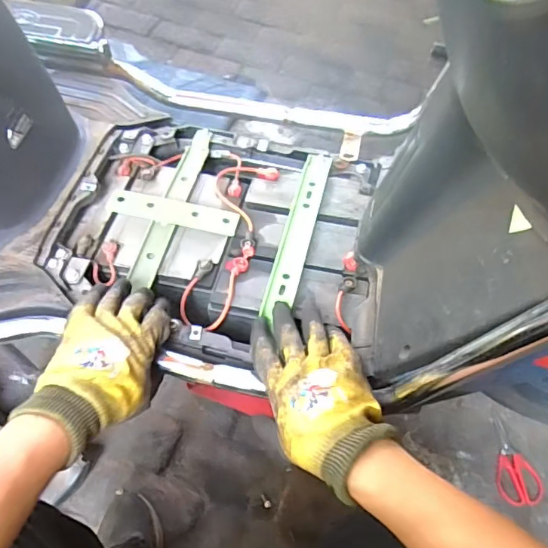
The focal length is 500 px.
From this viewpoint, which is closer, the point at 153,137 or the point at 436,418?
the point at 153,137

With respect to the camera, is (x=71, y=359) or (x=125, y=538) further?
(x=125, y=538)

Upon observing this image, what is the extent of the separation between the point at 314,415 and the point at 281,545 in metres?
0.475

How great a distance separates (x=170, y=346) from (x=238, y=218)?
189mm

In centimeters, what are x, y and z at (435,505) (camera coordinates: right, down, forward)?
(12.2, 17.6, 37.0)

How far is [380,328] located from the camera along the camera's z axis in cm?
51.5

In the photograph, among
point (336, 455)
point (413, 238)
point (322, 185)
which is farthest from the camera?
point (322, 185)

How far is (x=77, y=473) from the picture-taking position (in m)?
0.779

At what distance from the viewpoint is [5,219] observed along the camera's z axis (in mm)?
579

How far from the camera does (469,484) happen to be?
2.797 feet

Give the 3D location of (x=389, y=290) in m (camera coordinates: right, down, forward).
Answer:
(0.121, 0.018, 0.528)

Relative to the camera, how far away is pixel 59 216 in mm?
615

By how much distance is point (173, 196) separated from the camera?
0.671 meters

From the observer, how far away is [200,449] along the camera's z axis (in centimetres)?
85.7

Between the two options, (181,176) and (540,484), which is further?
(540,484)

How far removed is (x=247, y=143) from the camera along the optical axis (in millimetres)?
741

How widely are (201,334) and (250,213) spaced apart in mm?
191

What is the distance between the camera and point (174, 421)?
34.48 inches

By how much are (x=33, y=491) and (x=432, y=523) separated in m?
0.299

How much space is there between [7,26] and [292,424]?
1.690ft

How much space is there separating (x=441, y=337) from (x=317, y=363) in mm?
115

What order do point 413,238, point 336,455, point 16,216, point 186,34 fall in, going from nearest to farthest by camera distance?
point 336,455, point 413,238, point 16,216, point 186,34

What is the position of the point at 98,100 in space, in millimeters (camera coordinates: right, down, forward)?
(-251, -246, 742)
